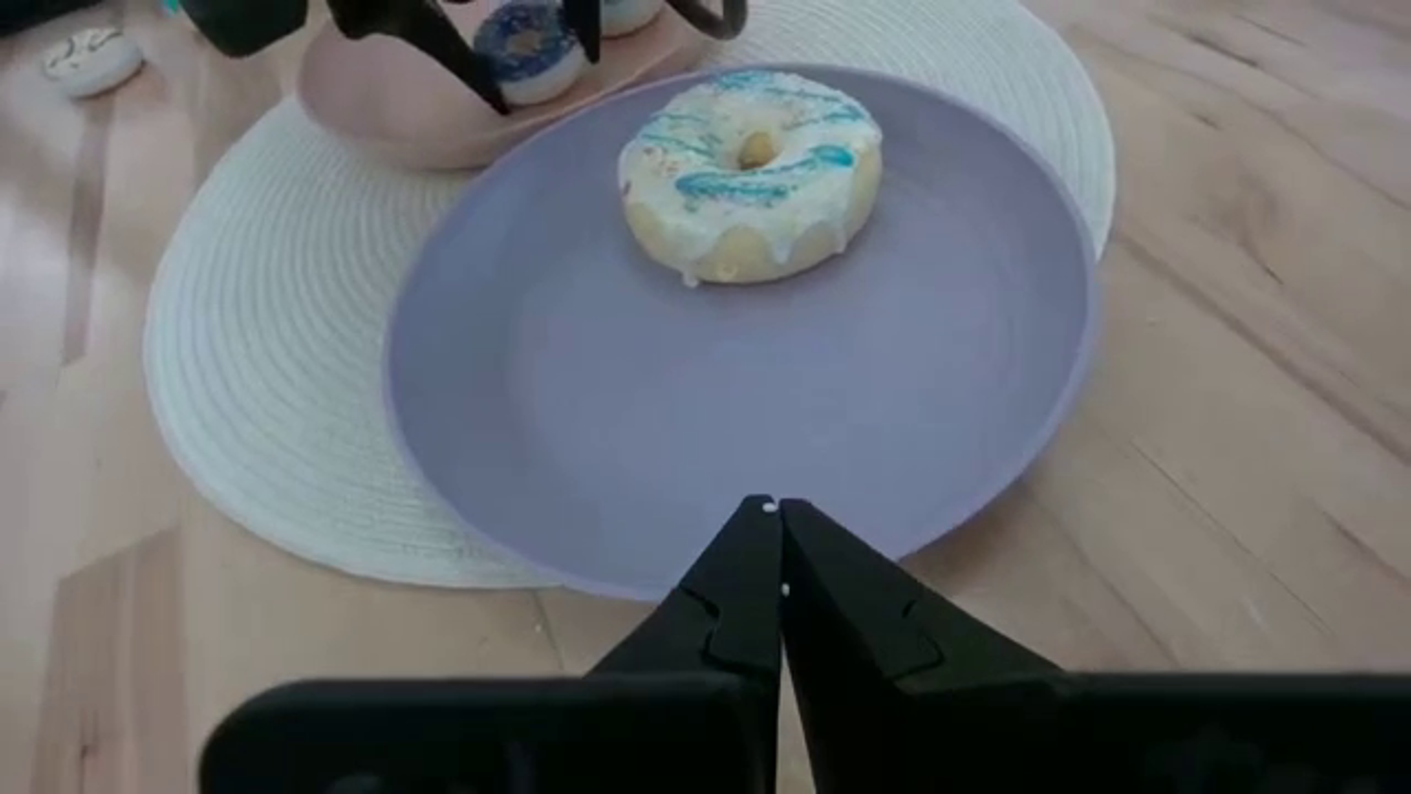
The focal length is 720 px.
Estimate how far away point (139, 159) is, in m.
0.341
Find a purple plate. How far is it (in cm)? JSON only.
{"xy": [885, 378], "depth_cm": 19.4}
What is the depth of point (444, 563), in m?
0.188
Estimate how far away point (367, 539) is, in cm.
19.6
